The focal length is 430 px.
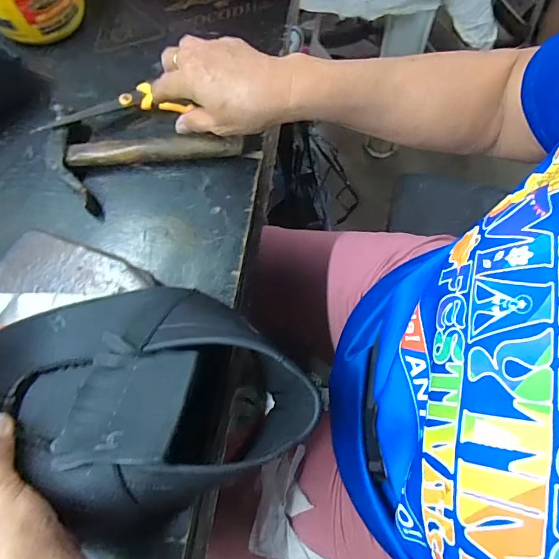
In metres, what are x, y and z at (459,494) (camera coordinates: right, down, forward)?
(0.091, 0.108, 0.208)

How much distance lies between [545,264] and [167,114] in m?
0.398

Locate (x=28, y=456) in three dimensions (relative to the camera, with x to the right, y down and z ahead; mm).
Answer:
(-167, 119, 313)

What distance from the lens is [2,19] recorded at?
0.476 meters

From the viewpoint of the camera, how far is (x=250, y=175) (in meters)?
0.437

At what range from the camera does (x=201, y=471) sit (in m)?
0.285

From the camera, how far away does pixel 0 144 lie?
46.7cm

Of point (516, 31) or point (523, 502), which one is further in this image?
point (516, 31)

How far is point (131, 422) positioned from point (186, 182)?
0.775 feet

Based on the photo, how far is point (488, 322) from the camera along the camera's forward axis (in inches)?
8.65

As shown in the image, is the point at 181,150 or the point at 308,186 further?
the point at 308,186

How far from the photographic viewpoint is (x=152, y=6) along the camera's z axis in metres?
0.523

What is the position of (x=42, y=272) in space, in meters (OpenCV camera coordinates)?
(-0.202, -0.007, 0.397)

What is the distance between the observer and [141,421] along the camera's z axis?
30.2 cm

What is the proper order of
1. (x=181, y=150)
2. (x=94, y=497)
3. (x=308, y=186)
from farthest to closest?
(x=308, y=186) → (x=181, y=150) → (x=94, y=497)

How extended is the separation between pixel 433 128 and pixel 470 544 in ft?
1.014

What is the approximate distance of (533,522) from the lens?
0.575 ft

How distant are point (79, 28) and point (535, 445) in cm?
59.5

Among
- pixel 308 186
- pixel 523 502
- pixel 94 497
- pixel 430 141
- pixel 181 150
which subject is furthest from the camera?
pixel 308 186

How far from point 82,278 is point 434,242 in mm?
385

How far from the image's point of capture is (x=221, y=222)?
1.386ft

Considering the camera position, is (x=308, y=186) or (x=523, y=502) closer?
(x=523, y=502)

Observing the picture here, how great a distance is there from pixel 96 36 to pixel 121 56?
0.043 metres
